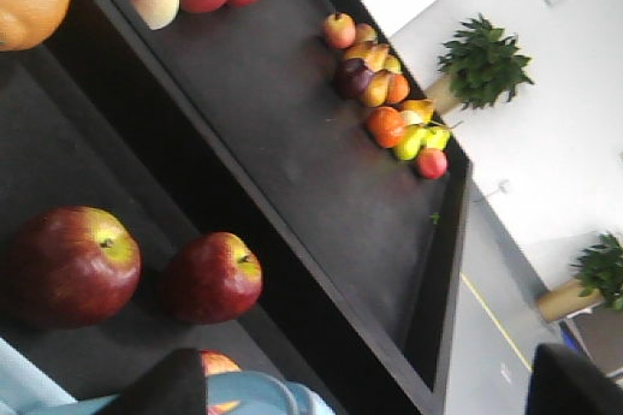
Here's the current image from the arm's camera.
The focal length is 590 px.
the orange at pixel (386,124) or the red apple at pixel (70,271) nearer to camera
The red apple.
To grasp the orange at pixel (386,124), what opening width is needed?
About 86 mm.
What is the Euclidean distance between the orange at pixel (386,124) and the red apple at pixel (70,271)?
About 1019 mm.
